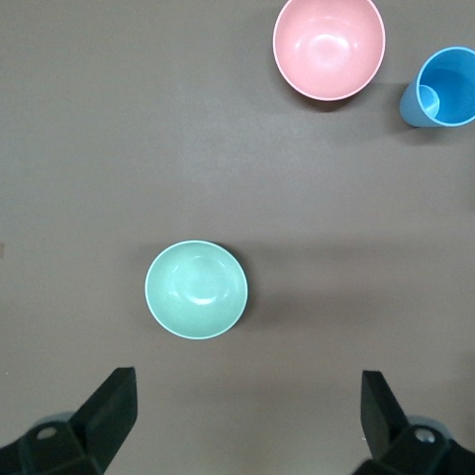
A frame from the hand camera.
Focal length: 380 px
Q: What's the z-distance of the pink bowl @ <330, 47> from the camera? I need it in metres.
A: 0.494 m
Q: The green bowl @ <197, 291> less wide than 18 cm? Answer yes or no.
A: yes
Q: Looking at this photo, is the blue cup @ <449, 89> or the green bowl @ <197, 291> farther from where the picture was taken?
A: the green bowl
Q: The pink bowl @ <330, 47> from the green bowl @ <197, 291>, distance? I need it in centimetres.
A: 37.9 cm
